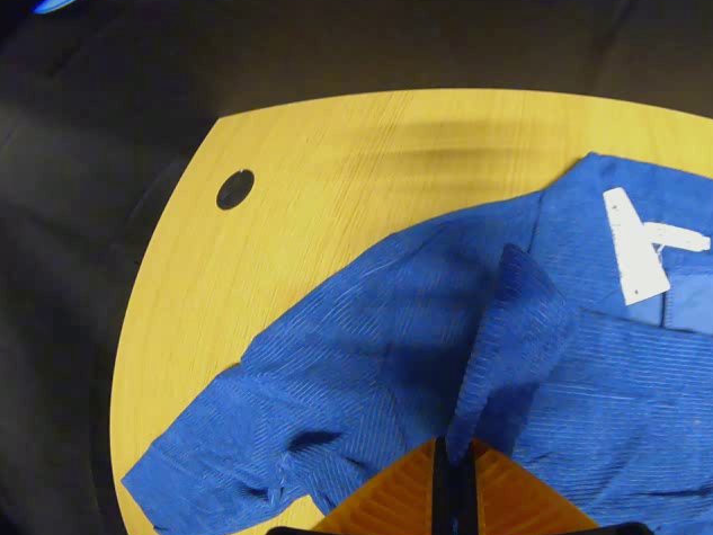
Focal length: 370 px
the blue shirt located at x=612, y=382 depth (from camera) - 16.4cm
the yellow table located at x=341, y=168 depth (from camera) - 31.6cm
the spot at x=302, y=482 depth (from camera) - 22.4cm
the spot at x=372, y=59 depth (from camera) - 28.8cm
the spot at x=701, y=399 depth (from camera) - 13.0cm
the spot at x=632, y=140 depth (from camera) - 21.2cm
